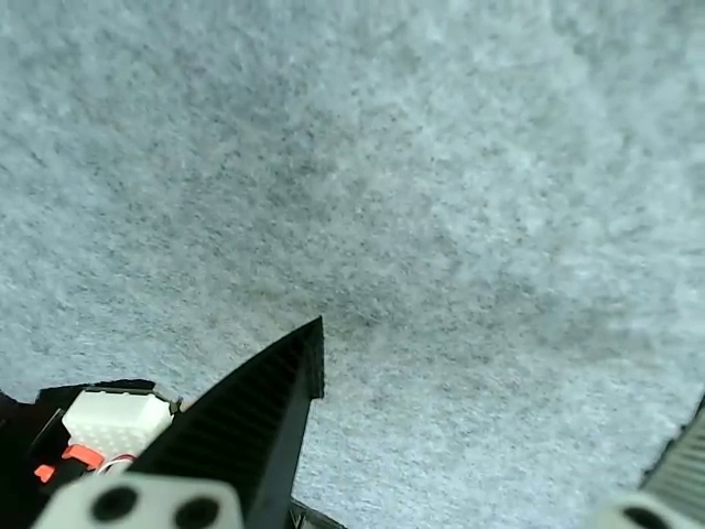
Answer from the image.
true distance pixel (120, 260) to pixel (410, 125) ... 10.7 centimetres
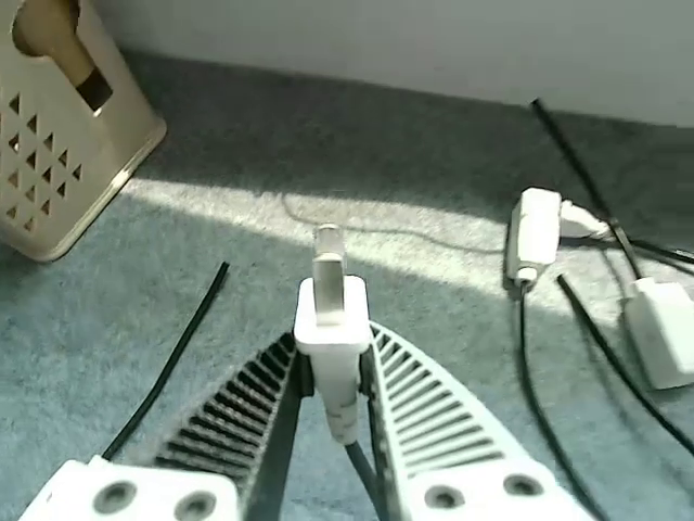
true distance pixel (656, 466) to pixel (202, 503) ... 25.3 centimetres
